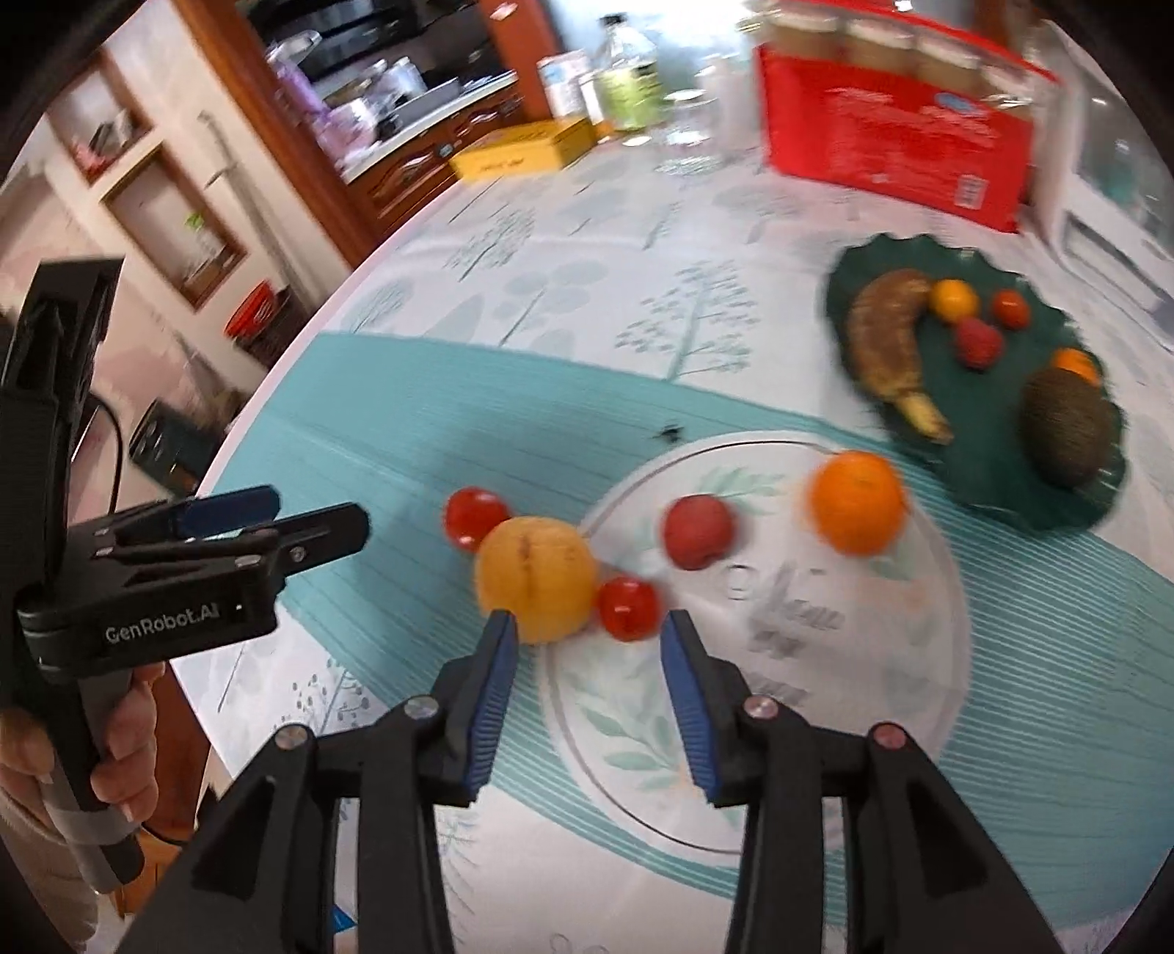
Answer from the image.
Suppose a detector swapped the horizontal pixel positions of the brown banana and the small tomato @ <628, 607>, with x growing rightward. Would the x-value it gives the small tomato @ <628, 607> be too small or too large? -> too large
In a swap of the small tomato @ <628, 607> and the brown banana, is the small tomato @ <628, 607>'s trip across the image toward the right or left? -> right
